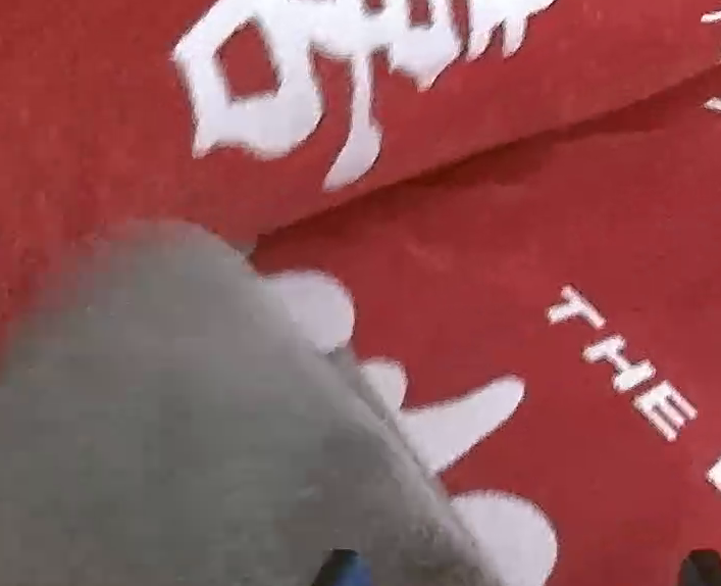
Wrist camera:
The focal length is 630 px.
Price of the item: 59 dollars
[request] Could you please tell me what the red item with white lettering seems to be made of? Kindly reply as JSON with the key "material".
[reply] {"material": "fabric"}
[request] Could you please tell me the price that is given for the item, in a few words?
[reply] 59 dollars
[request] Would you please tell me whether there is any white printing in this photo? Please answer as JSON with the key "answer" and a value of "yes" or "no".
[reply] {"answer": "yes"}
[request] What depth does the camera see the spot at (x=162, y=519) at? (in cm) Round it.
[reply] 18cm
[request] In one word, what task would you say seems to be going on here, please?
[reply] Folding
